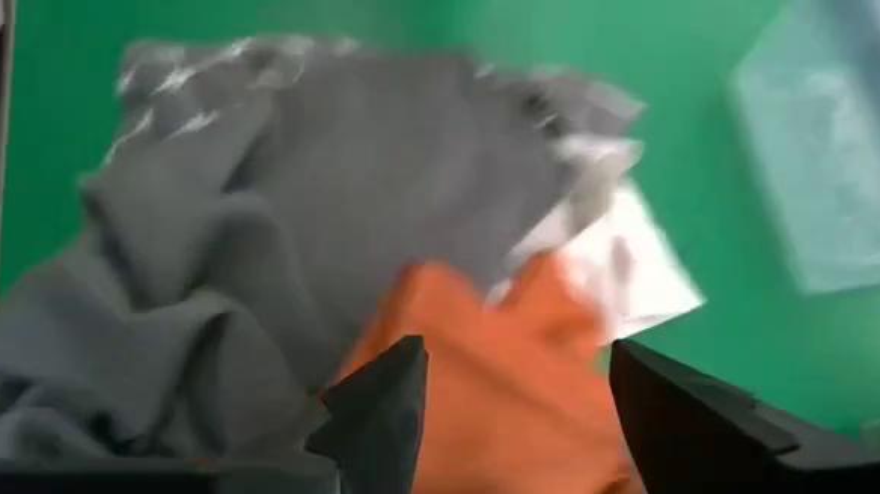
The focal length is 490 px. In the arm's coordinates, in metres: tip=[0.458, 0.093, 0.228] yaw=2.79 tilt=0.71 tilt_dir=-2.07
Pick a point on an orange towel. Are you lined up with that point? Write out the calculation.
Orange towel: at (488, 375)
Going straight down, the gripper lands at: (485, 388)
Gap right in the image ≈ 0.001 m
Gap up in the image ≈ 0.004 m
Image right, in the arm's axes = (cos(yaw), sin(yaw)) = (cos(2.79), sin(2.79)) = (-0.939, 0.344)
Image up, in the arm's axes = (-sin(yaw), cos(yaw)) = (-0.344, -0.939)
Move = gap right * image right + gap up * image up = 0.001 * (-0.939, 0.344) + 0.004 * (-0.344, -0.939) = (-0.002, -0.003) m
Goal = tip + move = (0.458, 0.093) + (-0.002, -0.003) = (0.456, 0.090) m
Distance to move = sqrt((-0.002)^2 + (-0.003)^2) = 0.004 m
Lined up (within 0.02 m)? 0.004 < 0.02, so yes
